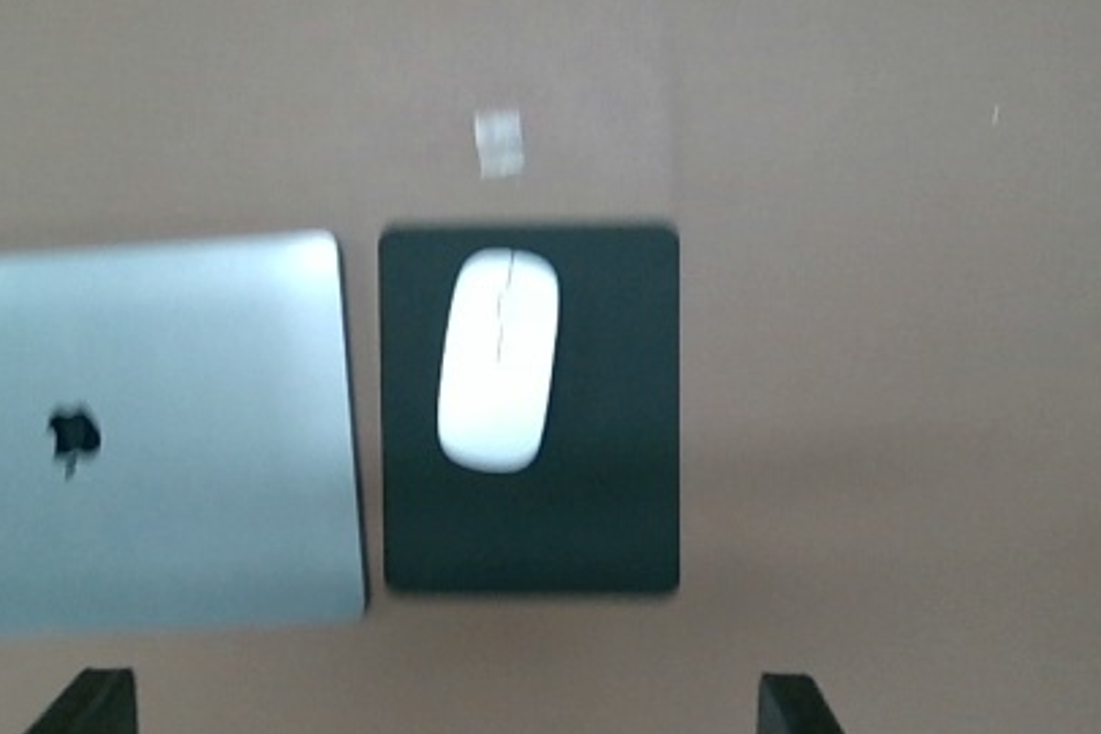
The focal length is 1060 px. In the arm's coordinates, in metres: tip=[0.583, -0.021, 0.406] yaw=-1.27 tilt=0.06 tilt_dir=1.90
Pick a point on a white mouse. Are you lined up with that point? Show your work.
White mouse: pixel (498, 349)
Going straight down, the gripper lands at: (542, 346)
Offset right in the picture ≈ -0.024 m
Offset up in the picture ≈ -0.002 m
Picture right, in the arm's axes = (cos(yaw), sin(yaw)) = (cos(-1.27), sin(-1.27)) = (0.296, -0.955)
Picture up, in the arm's axes = (-sin(yaw), cos(yaw)) = (0.955, 0.296)
Move = offset right × picture right + offset up × picture up = -0.024 × (0.296, -0.955) + (-0.002) × (0.955, 0.296) = (-0.009, 0.022) m
Target = tip + move = (0.583, -0.021) + (-0.009, 0.022) = (0.574, 0.001) m
Distance to move = √((-0.009)² + 0.022²) = 0.024 m
Lined up (within 0.02 m)? 0.024 ≥ 0.02, so no
